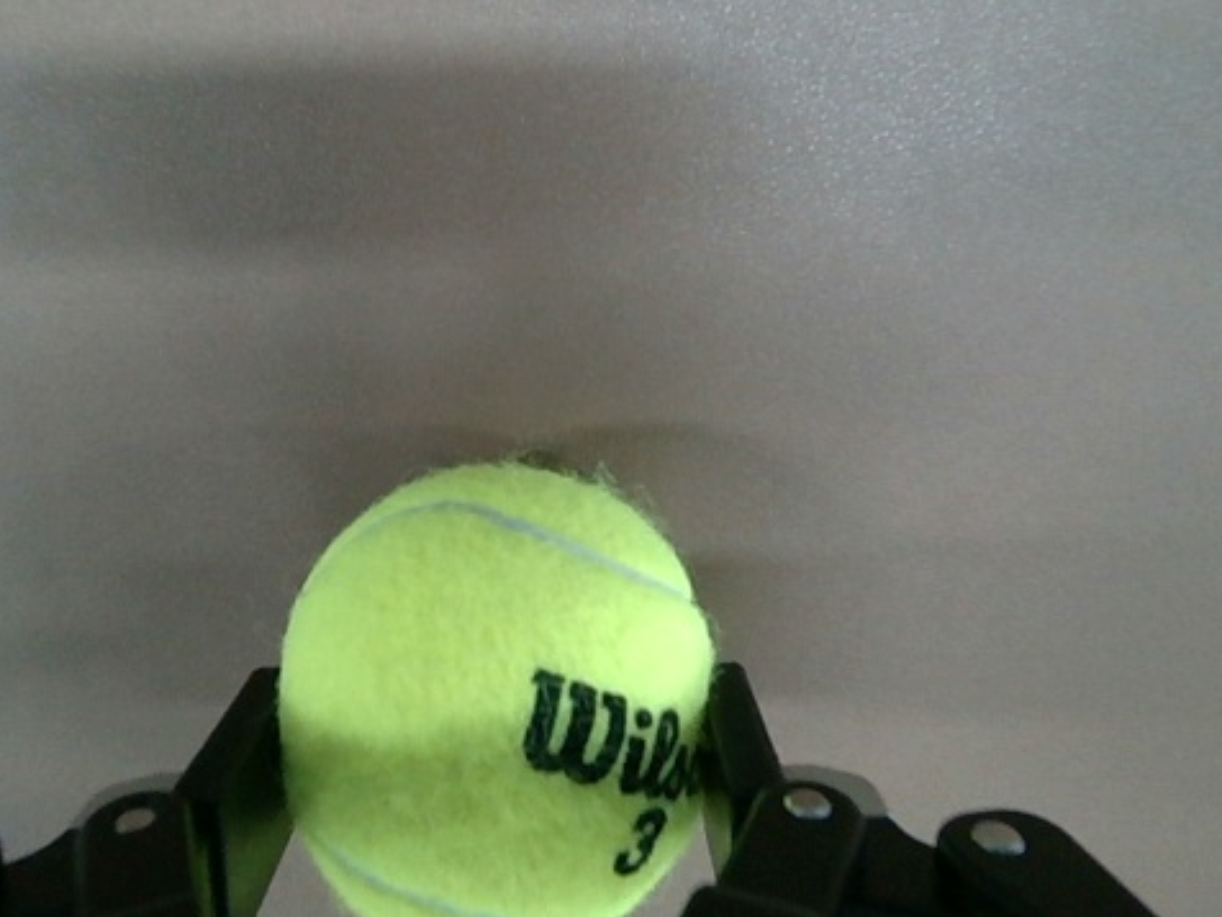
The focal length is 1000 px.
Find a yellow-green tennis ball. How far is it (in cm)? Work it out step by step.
Pixel: (496, 643)
Opposite edges: (282, 699), (700, 721)
Span in pixels = sqrt((700 - 282)**2 + (721 - 699)**2) = 419 px
Actual span ~ 5.6 cm
Distance = focal length * actual span / span in pixels = 1000 * 5.6 / 419 = 13.4 cm
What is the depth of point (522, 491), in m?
0.14
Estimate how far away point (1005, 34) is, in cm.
15.9
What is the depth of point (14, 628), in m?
0.19
